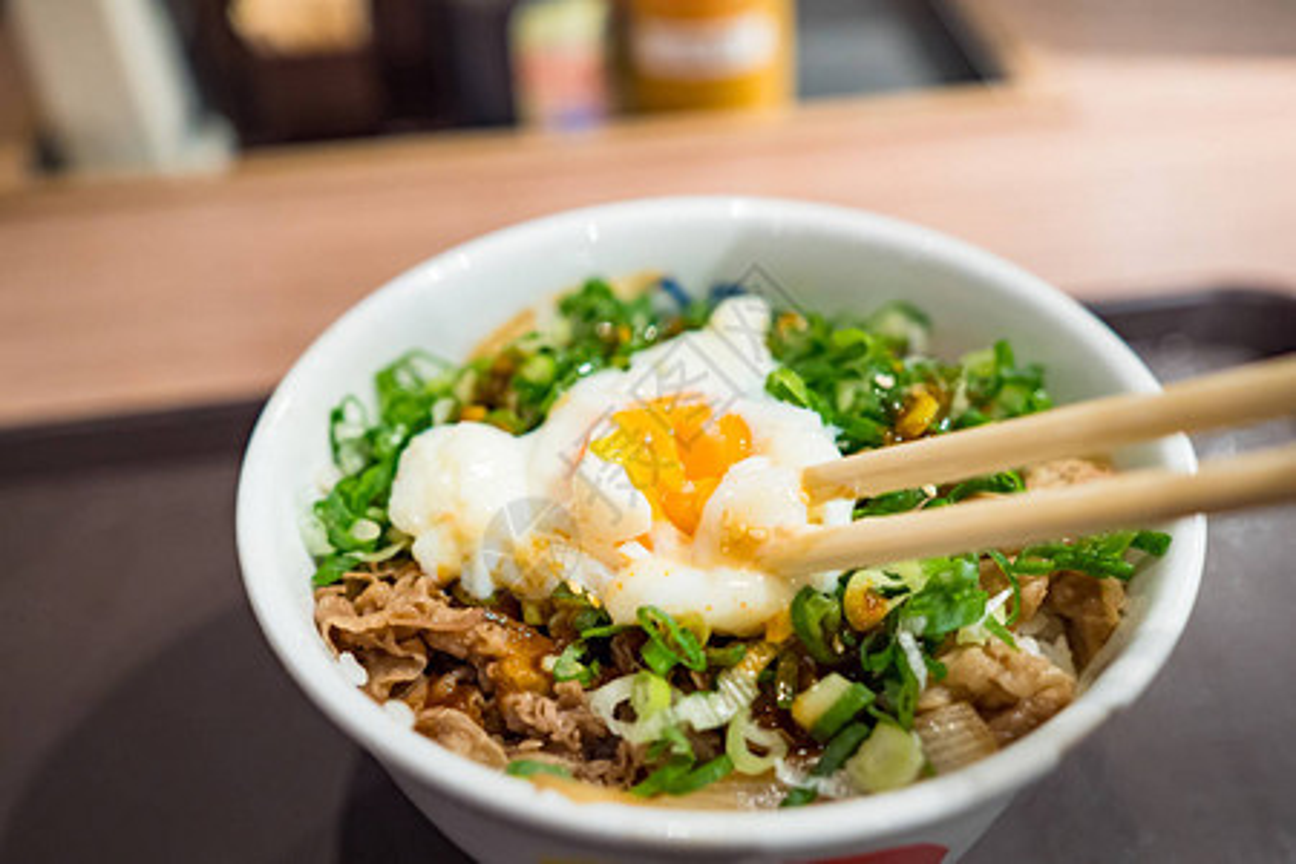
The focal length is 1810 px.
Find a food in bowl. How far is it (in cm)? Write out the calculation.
Location: (652, 571)
Edge pixels: (315, 511), (1118, 597)
Size in pixels = √((1118 − 315)² + (597 − 511)²) = 808 px
Physical size ≈ 13.2 cm
Distance = focal length × physical size / size in pixels = 1810 × 13.2 / 808 = 29.6 cm
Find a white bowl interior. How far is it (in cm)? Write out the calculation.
Location: (698, 260)
Edge pixels: (249, 459), (1190, 459)
Size in pixels = 1190 − 249 = 941 px
Physical size ≈ 17.3 cm
Distance = focal length × physical size / size in pixels = 1810 × 17.3 / 941 = 33.3 cm
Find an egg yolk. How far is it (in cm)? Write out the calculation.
Location: (675, 453)
Edge pixels: (594, 442), (747, 456)
Size in pixels = √((747 − 594)² + (456 − 442)²) = 154 px
Physical size ≈ 2.6 cm
Distance = focal length × physical size / size in pixels = 1810 × 2.6 / 154 = 30.6 cm
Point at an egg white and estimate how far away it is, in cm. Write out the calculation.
Location: (597, 499)
Edge pixels: (401, 528), (839, 453)
Size in pixels = √((839 − 401)² + (528 − 453)²) = 444 px
Physical size ≈ 7.4 cm
Distance = focal length × physical size / size in pixels = 1810 × 7.4 / 444 = 30.2 cm
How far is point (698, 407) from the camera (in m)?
0.311
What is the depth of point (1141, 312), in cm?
40.7
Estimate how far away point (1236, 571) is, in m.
0.355
